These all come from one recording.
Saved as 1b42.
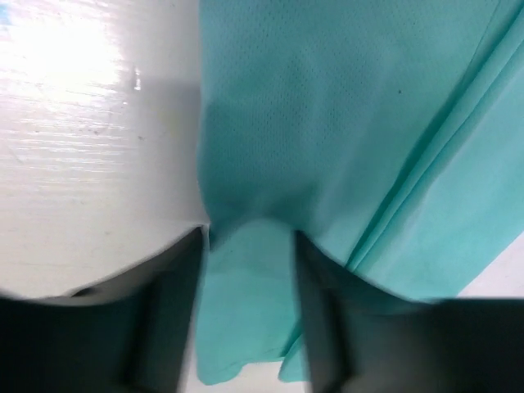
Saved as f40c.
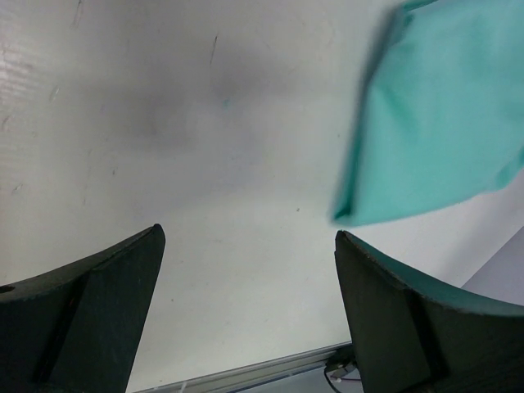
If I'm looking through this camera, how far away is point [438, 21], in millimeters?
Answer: About 200 mm.
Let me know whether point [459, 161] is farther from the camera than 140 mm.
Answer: Yes.
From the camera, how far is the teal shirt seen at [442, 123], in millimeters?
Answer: About 260 mm.
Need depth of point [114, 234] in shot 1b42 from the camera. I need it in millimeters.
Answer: About 154 mm.
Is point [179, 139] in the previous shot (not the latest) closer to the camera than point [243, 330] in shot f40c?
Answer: Yes.
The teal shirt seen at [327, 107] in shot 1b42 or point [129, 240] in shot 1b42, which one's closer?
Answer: The teal shirt seen at [327, 107] in shot 1b42.
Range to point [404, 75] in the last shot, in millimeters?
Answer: About 213 mm.
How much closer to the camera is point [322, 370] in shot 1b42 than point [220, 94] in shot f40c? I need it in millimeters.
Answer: 116 mm.
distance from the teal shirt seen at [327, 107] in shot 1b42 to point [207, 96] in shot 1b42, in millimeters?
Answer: About 47 mm.
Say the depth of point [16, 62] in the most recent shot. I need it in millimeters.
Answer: About 142 mm.
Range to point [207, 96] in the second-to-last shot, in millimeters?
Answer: About 118 mm.
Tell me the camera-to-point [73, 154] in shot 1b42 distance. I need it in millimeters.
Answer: About 123 mm.
